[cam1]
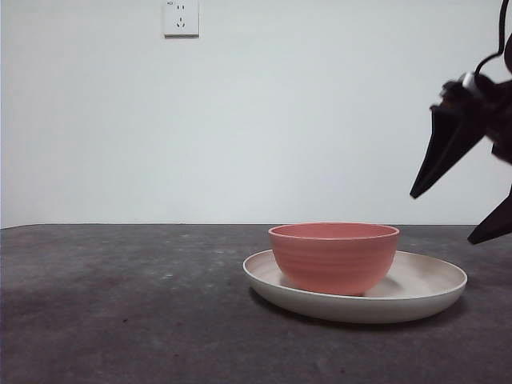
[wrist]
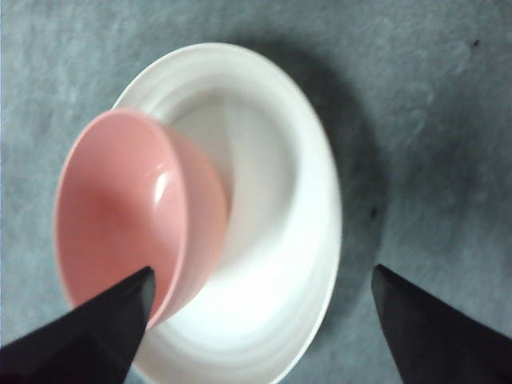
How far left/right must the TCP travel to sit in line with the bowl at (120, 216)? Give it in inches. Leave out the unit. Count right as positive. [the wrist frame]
-4.0
